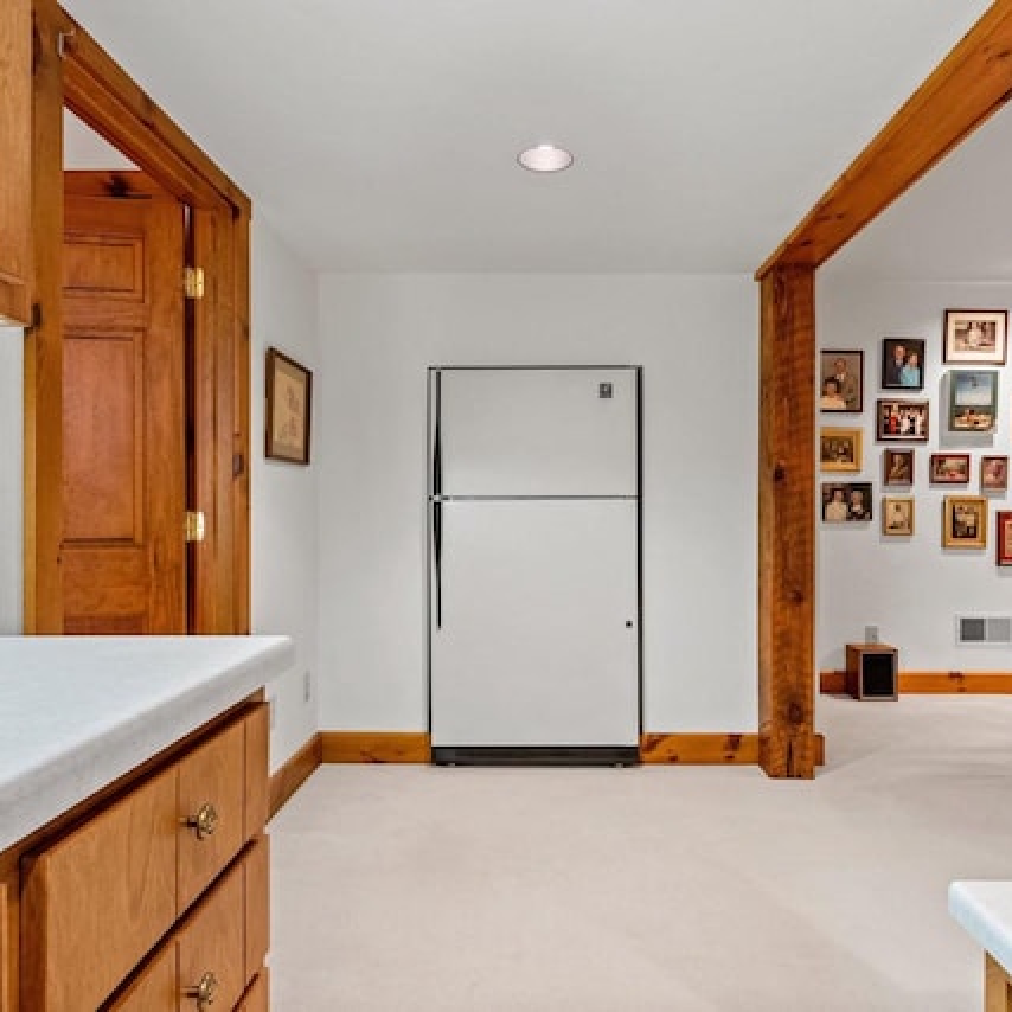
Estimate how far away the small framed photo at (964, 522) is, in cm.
507.0
